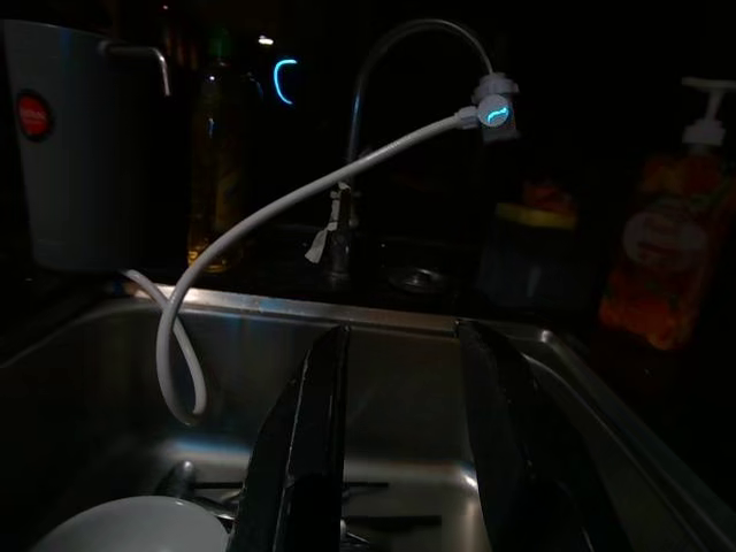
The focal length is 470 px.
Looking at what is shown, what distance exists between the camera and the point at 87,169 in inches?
18.88

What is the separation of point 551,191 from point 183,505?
513 millimetres

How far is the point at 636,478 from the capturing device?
34.6 centimetres

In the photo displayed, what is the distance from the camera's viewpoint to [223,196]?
54.2cm

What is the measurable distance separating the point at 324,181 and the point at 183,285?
0.540 ft

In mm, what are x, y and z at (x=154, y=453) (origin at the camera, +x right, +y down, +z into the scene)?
(-246, 221, 533)

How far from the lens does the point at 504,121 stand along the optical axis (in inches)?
17.04

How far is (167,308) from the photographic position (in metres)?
0.382

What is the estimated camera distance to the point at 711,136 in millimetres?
471

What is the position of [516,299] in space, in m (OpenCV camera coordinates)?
(0.187, 0.046, 0.583)

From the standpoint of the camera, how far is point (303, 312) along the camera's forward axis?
21.49 inches

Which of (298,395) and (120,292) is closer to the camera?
(298,395)

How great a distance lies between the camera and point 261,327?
534 millimetres

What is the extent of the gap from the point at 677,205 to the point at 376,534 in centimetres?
47.4

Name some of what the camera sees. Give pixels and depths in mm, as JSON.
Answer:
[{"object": "tap", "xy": [357, 110], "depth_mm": 523}]

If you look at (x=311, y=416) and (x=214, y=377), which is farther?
(x=214, y=377)

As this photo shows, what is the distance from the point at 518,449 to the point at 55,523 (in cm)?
53.4
